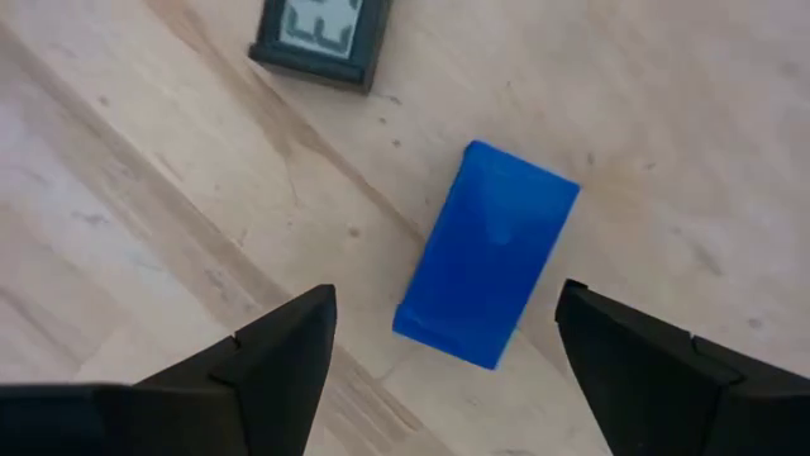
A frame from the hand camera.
object length the blue flat block seen at 487,255: 2.6 inches
the blue flat block seen at 487,255 real width: 1.4 inches
the blue flat block seen at 487,255 distance to camera: 5.0 inches
